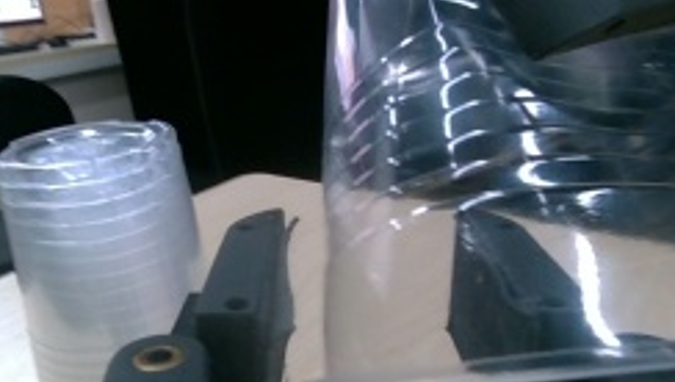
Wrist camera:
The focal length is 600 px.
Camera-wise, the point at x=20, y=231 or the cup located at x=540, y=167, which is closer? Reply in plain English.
The cup located at x=540, y=167 is in front.
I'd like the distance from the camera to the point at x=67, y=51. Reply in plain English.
The camera is 168.4cm from the point at x=67, y=51.
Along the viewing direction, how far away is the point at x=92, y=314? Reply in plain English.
Roughly 15.8cm from the viewpoint.
